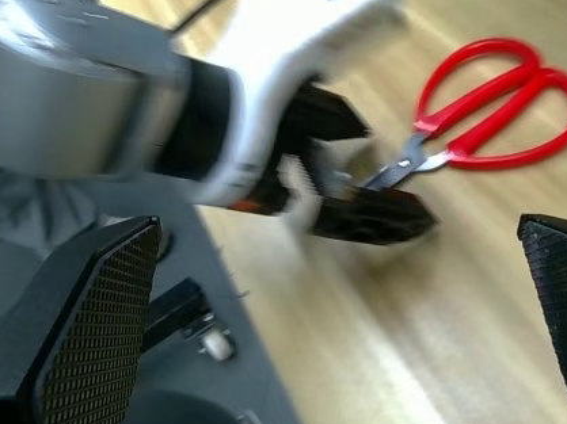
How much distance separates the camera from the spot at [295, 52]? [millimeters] roughly 188 mm
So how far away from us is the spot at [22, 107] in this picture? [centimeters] roughly 15.8 cm
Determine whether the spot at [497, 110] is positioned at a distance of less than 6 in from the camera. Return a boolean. false
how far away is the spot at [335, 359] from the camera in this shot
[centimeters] roughly 25.4 cm
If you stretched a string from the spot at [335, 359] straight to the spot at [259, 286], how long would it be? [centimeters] roughly 5.7 cm
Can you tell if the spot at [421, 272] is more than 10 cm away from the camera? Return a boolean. true
